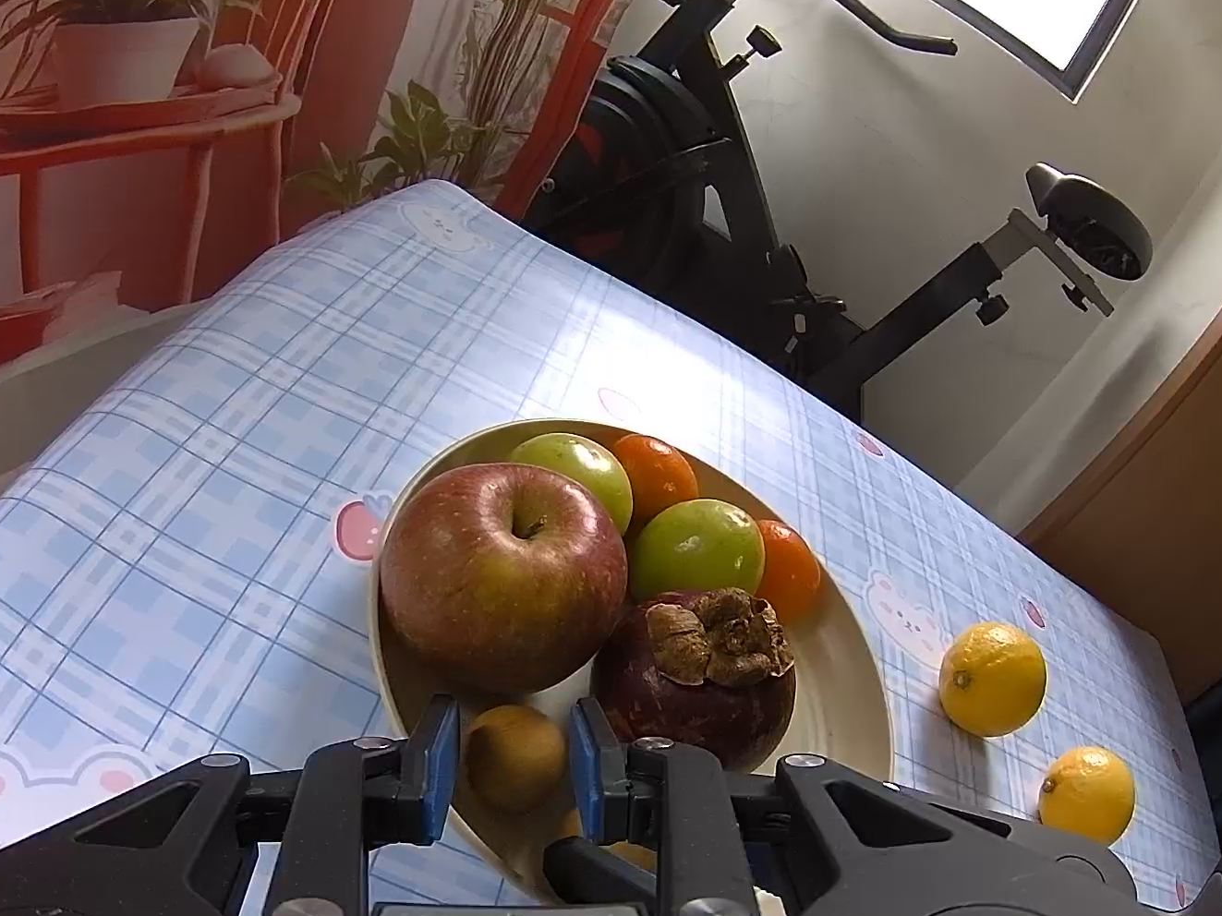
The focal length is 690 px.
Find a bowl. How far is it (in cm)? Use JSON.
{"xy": [840, 717], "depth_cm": 23.5}
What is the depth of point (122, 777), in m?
0.15
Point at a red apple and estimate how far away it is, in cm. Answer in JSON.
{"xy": [502, 562], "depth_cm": 16.0}
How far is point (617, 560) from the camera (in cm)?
17.5
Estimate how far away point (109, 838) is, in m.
0.07
